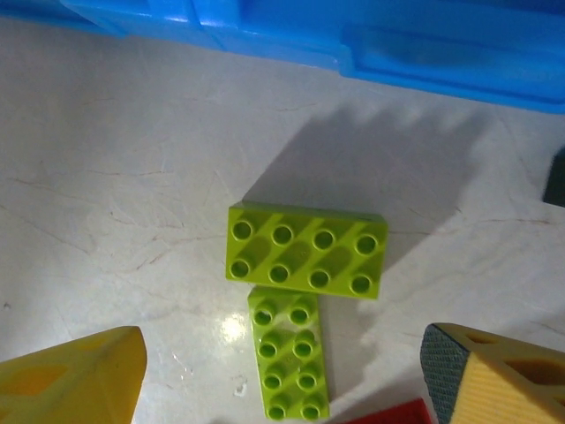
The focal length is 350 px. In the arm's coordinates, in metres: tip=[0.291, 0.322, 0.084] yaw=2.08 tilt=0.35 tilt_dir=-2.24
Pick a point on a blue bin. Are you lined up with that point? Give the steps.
Blue bin: pixel (354, 34)
Where the gripper would land: (299, 283)
Gap right in the picture ~ 0.018 m
Gap up in the picture ~ 0.080 m
Picture right, in the arm's axes = (cos(yaw), sin(yaw)) = (cos(2.08), sin(2.08)) = (-0.487, 0.873)
Picture up, in the arm's axes = (-sin(yaw), cos(yaw)) = (-0.873, -0.487)
Move = gap right * picture right + gap up * picture up = 0.018 * (-0.487, 0.873) + 0.080 * (-0.873, -0.487) = (-0.079, -0.023) m
Goal = tip + move = (0.291, 0.322) + (-0.079, -0.023) = (0.212, 0.299) m
Distance to move = sqrt((-0.079)**2 + (-0.023)**2) = 0.082 m
Lined up (within 0.02 m)? 0.082 >= 0.02, so no
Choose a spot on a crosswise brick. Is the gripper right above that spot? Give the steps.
Crosswise brick: pixel (306, 250)
Where the gripper would land: (299, 283)
Gap right in the picture ~ 0.003 m
Gap up in the picture ~ 0.014 m
Picture right, in the arm's axes = (cos(yaw), sin(yaw)) = (cos(2.08), sin(2.08)) = (-0.487, 0.873)
Picture up, in the arm's axes = (-sin(yaw), cos(yaw)) = (-0.873, -0.487)
Move = gap right * picture right + gap up * picture up = 0.003 * (-0.487, 0.873) + 0.014 * (-0.873, -0.487) = (-0.014, -0.004) m
Goal = tip + move = (0.291, 0.322) + (-0.014, -0.004) = (0.277, 0.318) m
Distance to move = sqrt((-0.014)**2 + (-0.004)**2) = 0.015 m
Lined up (within 0.02 m)? 0.015 < 0.02, so yes
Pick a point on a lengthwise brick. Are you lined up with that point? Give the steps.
Lengthwise brick: pixel (290, 364)
Where the gripper would land: (299, 283)
Gap right in the picture ~ -0.006 m
Gap up in the picture ~ -0.043 m
Picture right, in the arm's axes = (cos(yaw), sin(yaw)) = (cos(2.08), sin(2.08)) = (-0.487, 0.873)
Picture up, in the arm's axes = (-sin(yaw), cos(yaw)) = (-0.873, -0.487)
Move = gap right * picture right + gap up * picture up = -0.006 * (-0.487, 0.873) + (-0.043) * (-0.873, -0.487) = (0.040, 0.016) m
Goal = tip + move = (0.291, 0.322) + (0.040, 0.016) = (0.331, 0.338) m
Distance to move = sqrt(0.040**2 + 0.016**2) = 0.043 m
Lined up (within 0.02 m)? 0.043 >= 0.02, so no
